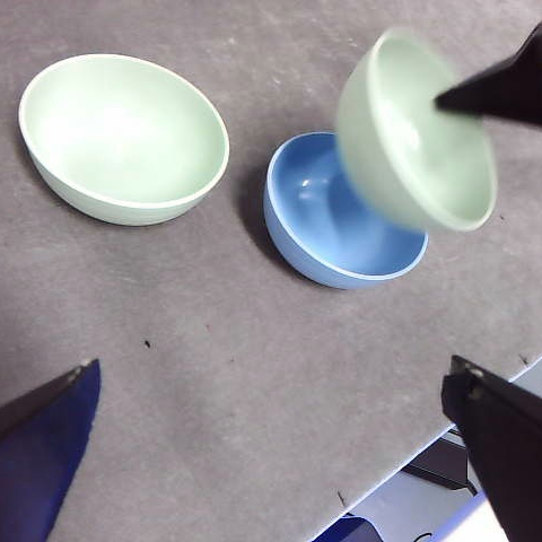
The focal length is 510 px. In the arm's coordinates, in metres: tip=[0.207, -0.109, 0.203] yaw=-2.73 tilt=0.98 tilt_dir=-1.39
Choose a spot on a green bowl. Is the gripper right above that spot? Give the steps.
Green bowl: pixel (418, 160)
Spot straight below the gripper: (162, 504)
Offset right in the image ~ 0.160 m
Offset up in the image ~ 0.243 m
Image right, in the arm's axes = (cos(yaw), sin(yaw)) = (cos(-2.73), sin(-2.73)) = (-0.916, -0.400)
Image up, in the arm's axes = (-sin(yaw), cos(yaw)) = (0.400, -0.916)
Move = offset right * image right + offset up * image up = 0.160 * (-0.916, -0.400) + 0.243 * (0.400, -0.916) = (-0.049, -0.287) m
Goal = tip + move = (0.207, -0.109) + (-0.049, -0.287) = (0.158, -0.396) m
Distance to move = sqrt((-0.049)**2 + (-0.287)**2) = 0.291 m
Lined up (within 0.02 m)? 0.291 >= 0.02, so no
